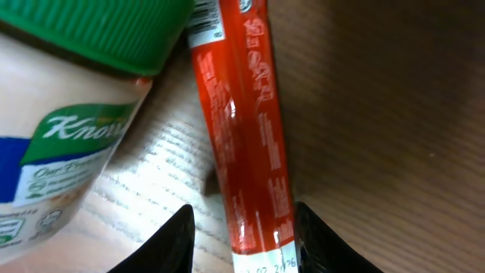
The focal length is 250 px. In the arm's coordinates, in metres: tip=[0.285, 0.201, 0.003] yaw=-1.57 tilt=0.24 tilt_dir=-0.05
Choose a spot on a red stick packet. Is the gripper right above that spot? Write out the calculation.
Red stick packet: pixel (250, 136)
Spot straight below the gripper: (239, 220)
Offset right in the image ≈ 0.004 m
Offset up in the image ≈ 0.035 m
Image right, in the arm's axes = (cos(yaw), sin(yaw)) = (cos(-1.57), sin(-1.57)) = (0.001, -1.000)
Image up, in the arm's axes = (-sin(yaw), cos(yaw)) = (1.000, 0.001)
Move = offset right · image right + offset up · image up = 0.004 · (0.001, -1.000) + 0.035 · (1.000, 0.001) = (0.035, -0.004) m
Goal = tip + move = (0.285, 0.201) + (0.035, -0.004) = (0.320, 0.197) m
Length of the move = √(0.035² + (-0.004)²) = 0.035 m
Lined up (within 0.02 m)? 0.035 ≥ 0.02, so no
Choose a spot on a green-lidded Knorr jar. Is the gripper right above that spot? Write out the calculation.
Green-lidded Knorr jar: pixel (68, 152)
Spot straight below the gripper: (239, 220)
Offset right in the image ≈ -0.039 m
Offset up in the image ≈ 0.038 m
Image right, in the arm's axes = (cos(yaw), sin(yaw)) = (cos(-1.57), sin(-1.57)) = (0.001, -1.000)
Image up, in the arm's axes = (-sin(yaw), cos(yaw)) = (1.000, 0.001)
Move = offset right · image right + offset up · image up = -0.039 · (0.001, -1.000) + 0.038 · (1.000, 0.001) = (0.038, 0.039) m
Goal = tip + move = (0.285, 0.201) + (0.038, 0.039) = (0.323, 0.240) m
Length of the move = √(0.038² + 0.039²) = 0.054 m
Lined up (within 0.02 m)? 0.054 ≥ 0.02, so no
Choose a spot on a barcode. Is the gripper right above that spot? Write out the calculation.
Barcode: pixel (202, 18)
Spot straight below the gripper: (239, 220)
Offset right in the image ≈ -0.014 m
Offset up in the image ≈ 0.076 m
Image right, in the arm's axes = (cos(yaw), sin(yaw)) = (cos(-1.57), sin(-1.57)) = (0.001, -1.000)
Image up, in the arm's axes = (-sin(yaw), cos(yaw)) = (1.000, 0.001)
Move = offset right · image right + offset up · image up = -0.014 · (0.001, -1.000) + 0.076 · (1.000, 0.001) = (0.076, 0.014) m
Goal = tip + move = (0.285, 0.201) + (0.076, 0.014) = (0.361, 0.215) m
Length of the move = √(0.076² + 0.014²) = 0.077 m
Lined up (within 0.02 m)? 0.077 ≥ 0.02, so no
